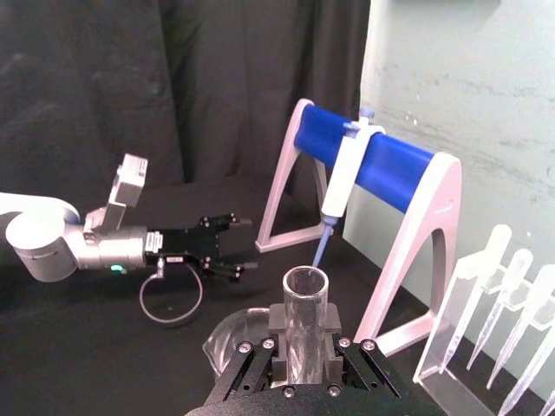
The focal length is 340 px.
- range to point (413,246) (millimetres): 362
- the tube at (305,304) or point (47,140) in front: tube at (305,304)
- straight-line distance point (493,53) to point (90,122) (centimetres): 82
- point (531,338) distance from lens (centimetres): 69
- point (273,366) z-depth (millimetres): 133
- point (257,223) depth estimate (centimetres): 73
